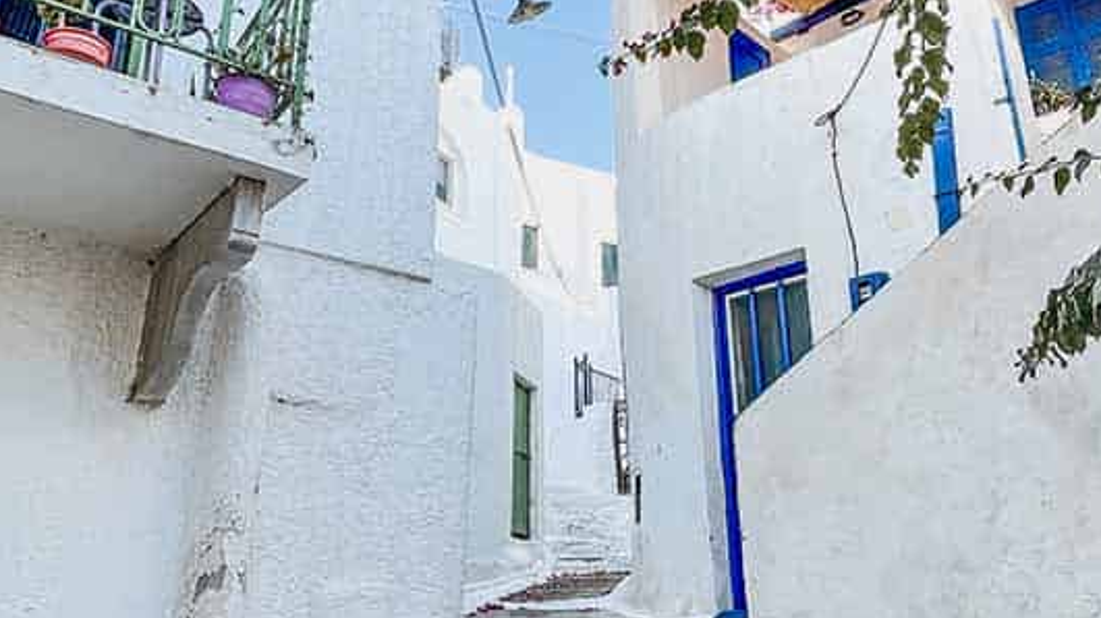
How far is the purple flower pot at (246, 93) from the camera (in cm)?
353.5
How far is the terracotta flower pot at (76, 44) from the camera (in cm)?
316.8
